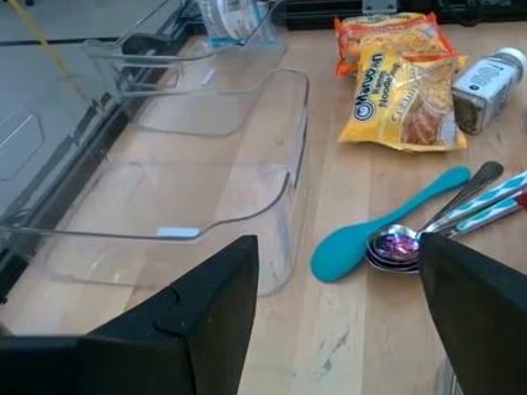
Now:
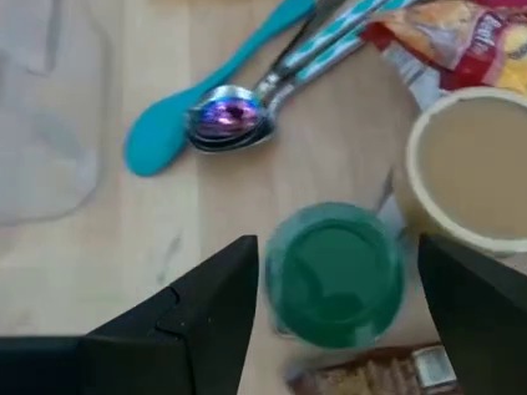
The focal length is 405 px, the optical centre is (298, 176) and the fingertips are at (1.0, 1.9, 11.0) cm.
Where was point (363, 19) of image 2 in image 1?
[515, 191]
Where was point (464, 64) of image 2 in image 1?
out of view
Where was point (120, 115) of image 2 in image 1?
[311, 232]
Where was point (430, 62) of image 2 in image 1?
out of view
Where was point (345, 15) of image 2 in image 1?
[498, 188]
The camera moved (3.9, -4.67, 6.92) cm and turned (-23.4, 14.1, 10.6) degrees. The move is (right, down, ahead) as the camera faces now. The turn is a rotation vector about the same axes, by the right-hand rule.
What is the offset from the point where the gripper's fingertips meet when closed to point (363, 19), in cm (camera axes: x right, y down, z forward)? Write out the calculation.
Same point in image 1: (515, 191)
Lens distortion: small
Without the rotation = (515, 191) rotated by (23.4, -14.1, -10.6) degrees = (395, -7)
Shift in x = 395 - 363 = 32 px
Pixels from centre = 395 - 298 = 97 px
Depth = (focal length · move right - pixels from centre · move ahead) / shift = (405 · 3.9 - 97 · 6.92) / 32 = (1579.5 - 671.24) / 32 = 908.26 / 32 = 28.4 cm
Right of the camera = (x - centre x) · depth / focal length = (363 - 298) · 28.4 / 405 = 4.6 cm
Down from the camera = (y - centre y) · depth / focal length = (19 - 176) · 28.4 / 405 = -11.0 cm
Offset = (right, down, depth) - fingertips = (4.6, -11.0, 28.4) - (1.0, 1.9, 11.0) = (3.6, -12.9, 17.4) cm
Would closing now pinch that exact spot? no
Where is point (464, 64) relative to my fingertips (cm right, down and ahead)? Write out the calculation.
Same point in image 1: out of view, so can't triangulate
Depth by eye ≈ 19.2 cm
Right of the camera = (x - centre x) · depth / focal length = (464 - 298) · 19.2 / 405 = 7.9 cm
Down from the camera = (y - centre y) · depth / focal length = (64 - 176) · 19.2 / 405 = -5.3 cm
Offset = (right, down, depth) - fingertips = (7.9, -5.3, 19.2) - (1.0, 1.9, 11.0) = (6.9, -7.2, 8.2) cm
Would closing now pinch that exact spot? no
